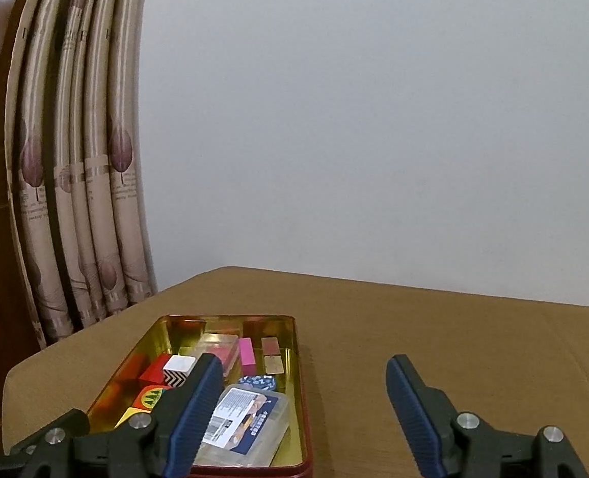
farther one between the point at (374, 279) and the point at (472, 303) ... point at (374, 279)
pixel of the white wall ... (411, 99)
